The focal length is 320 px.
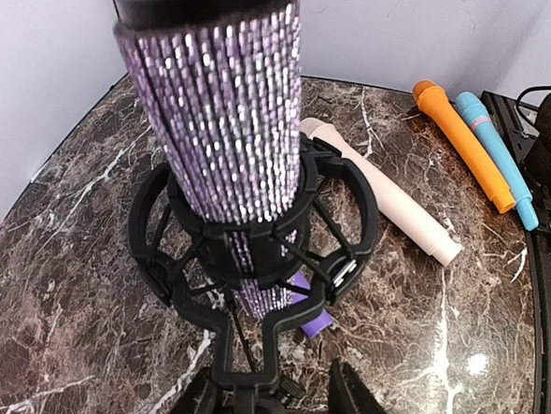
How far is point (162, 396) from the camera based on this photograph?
9.30 inches

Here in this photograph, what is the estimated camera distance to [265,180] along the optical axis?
0.294 ft

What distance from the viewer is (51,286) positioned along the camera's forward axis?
11.91 inches

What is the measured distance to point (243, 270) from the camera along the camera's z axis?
0.116m

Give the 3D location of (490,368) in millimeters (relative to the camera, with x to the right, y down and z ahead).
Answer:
(204, 151, 228)

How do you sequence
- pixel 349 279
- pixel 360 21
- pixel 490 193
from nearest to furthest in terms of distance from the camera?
pixel 349 279 < pixel 490 193 < pixel 360 21

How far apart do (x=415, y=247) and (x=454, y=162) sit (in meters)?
0.155

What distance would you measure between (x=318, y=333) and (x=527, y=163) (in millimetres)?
364

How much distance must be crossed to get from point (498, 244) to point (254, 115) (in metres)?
0.355

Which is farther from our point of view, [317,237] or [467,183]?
[467,183]

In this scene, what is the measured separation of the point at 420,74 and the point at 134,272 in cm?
55.8

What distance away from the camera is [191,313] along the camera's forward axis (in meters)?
0.095

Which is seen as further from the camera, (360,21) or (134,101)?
(134,101)

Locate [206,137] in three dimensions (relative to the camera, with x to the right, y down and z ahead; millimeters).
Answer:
(-16, -17, 75)

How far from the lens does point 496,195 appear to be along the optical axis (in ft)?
1.061

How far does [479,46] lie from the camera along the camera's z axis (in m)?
0.430

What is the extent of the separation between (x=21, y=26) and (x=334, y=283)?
22.42 inches

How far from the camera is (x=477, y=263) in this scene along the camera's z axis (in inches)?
11.61

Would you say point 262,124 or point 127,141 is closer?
point 262,124

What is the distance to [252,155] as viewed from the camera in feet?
0.268

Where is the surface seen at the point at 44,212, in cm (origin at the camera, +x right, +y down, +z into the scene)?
(-32.5, 0.7, 37.0)

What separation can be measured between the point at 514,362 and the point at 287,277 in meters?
0.281

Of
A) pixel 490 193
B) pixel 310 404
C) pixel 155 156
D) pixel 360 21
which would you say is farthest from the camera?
pixel 360 21
